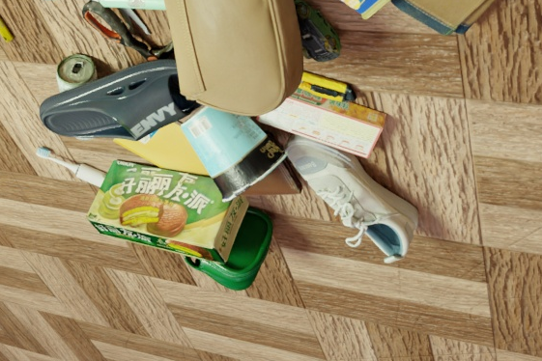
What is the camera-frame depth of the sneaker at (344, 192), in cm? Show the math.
Edges: (287, 144), (409, 246)
Real size across the line of sight: about 22.1 cm
Size in pixels = sqrt((409 - 287)^2 + (246 - 144)^2) = 159 px
Focal length: about 890 px
Depth = focal length * real size / size in pixels = 890 * 22.1 / 159 = 123.7 cm
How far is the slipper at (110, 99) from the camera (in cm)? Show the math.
Edges: (43, 124), (178, 75)
Real size across the line of sight: about 19.7 cm
Size in pixels = sqrt((178 - 43)^2 + (124 - 75)^2) = 144 px
Depth = focal length * real size / size in pixels = 890 * 19.7 / 144 = 121.8 cm
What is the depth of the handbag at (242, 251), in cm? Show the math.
Edges: (195, 269), (268, 214)
Real size across the line of sight: about 14.6 cm
Size in pixels = sqrt((268 - 195)^2 + (269 - 214)^2) = 91 px
Depth = focal length * real size / size in pixels = 890 * 14.6 / 91 = 142.8 cm
